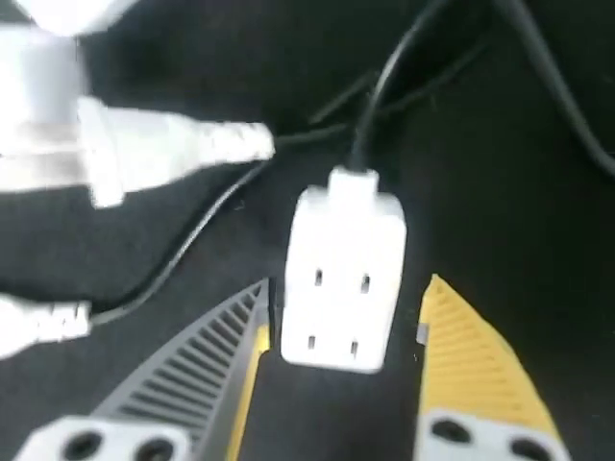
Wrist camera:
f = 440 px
camera depth of the white socket at (351, 245) (meters):
0.102
nearer of the spot at (137, 216) and the spot at (221, 372):
spot at (221, 372)
which farther the spot at (567, 258) or the spot at (575, 402):
spot at (575, 402)
the spot at (567, 258) / the white socket at (351, 245) distance (meters):
0.076
the spot at (141, 298) depth estimate (meters):
0.141
the spot at (324, 344) camera range (meters):
0.112
the spot at (203, 228) camera range (meters):
0.128
